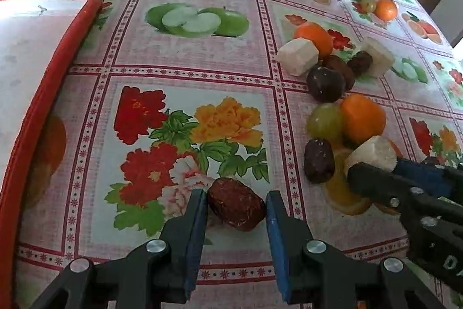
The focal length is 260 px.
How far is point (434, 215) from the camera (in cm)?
8.5
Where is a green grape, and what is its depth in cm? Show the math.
Location: (324, 123)
Opposite edges: (324, 103), (324, 138)
Apparent size = 138 - 103 = 35 px
True size ~ 2.1 cm
Distance from the camera = focal length * true size / apparent size = 260 * 2.1 / 35 = 15.6 cm
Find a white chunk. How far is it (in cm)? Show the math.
Location: (298, 55)
Opposite edges: (287, 42), (309, 69)
Apparent size = sqrt((309 - 287)**2 + (69 - 42)**2) = 35 px
True size ~ 2.5 cm
Distance from the camera = focal length * true size / apparent size = 260 * 2.5 / 35 = 18.6 cm
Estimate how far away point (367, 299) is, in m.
0.064
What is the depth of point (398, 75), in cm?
24.3
